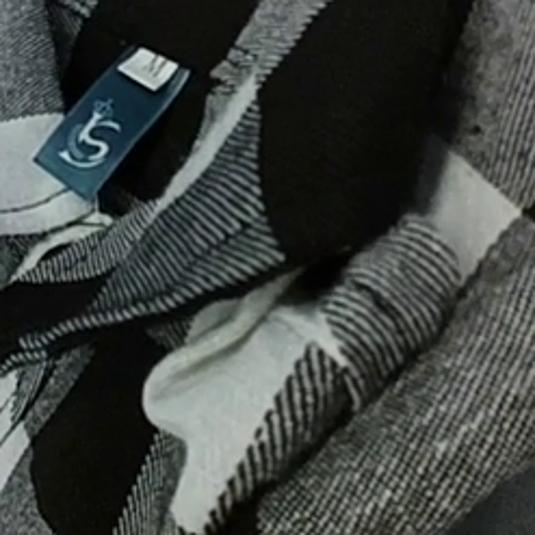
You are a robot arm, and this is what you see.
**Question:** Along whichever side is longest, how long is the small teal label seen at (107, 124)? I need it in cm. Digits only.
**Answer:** 3.4

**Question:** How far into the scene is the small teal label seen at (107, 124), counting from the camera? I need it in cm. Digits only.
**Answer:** 15.5

